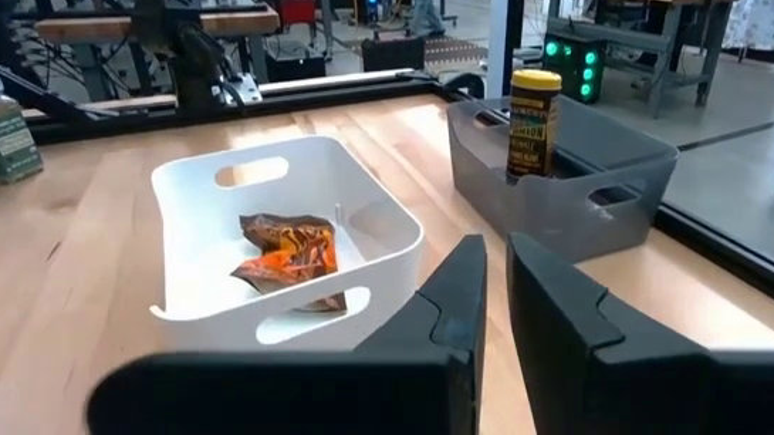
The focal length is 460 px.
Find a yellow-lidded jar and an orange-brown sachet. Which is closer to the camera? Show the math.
Yellow-lidded jar: pixel (536, 88), depth ≈ 47.1 cm
Orange-brown sachet: pixel (293, 238), depth ≈ 35.3 cm
Comparison: 35.3 < 47.1
Answer: orange-brown sachet
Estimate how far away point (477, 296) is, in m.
0.073
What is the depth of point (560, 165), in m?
0.526
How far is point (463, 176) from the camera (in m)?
0.455
